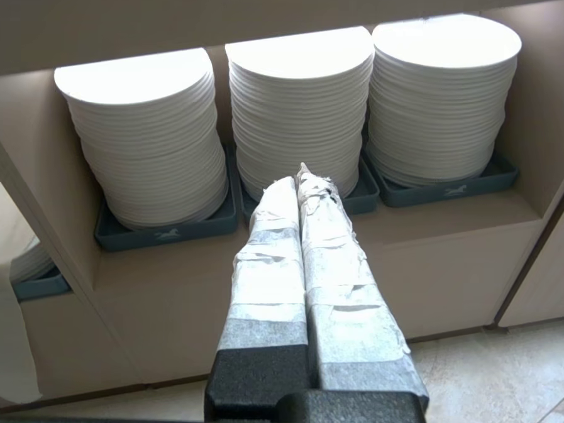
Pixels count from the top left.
Q1. Compute the depth of the spot at (376, 210) in camera coordinates. I need it in cm.
A1. 76.3

Q2. Compute the depth of the white plate stacks at (300, 106) in camera coordinates. I need it in cm.
A2. 60.5

Q3. Compute the depth of the spot at (111, 381) in camera coordinates. I need it in cm.
A3. 87.3

